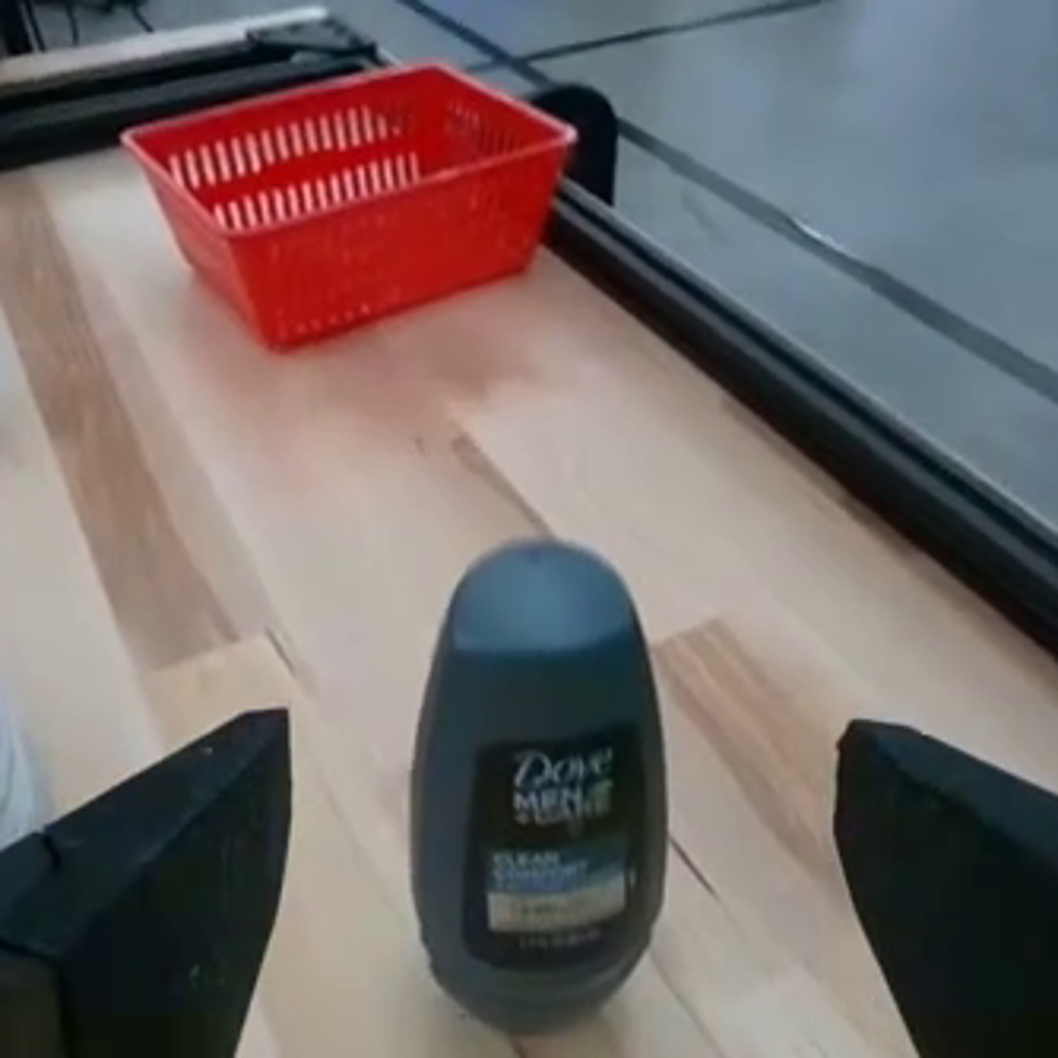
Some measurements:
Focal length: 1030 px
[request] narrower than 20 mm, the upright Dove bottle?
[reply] No.
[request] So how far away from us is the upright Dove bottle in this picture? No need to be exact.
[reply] 157 mm.
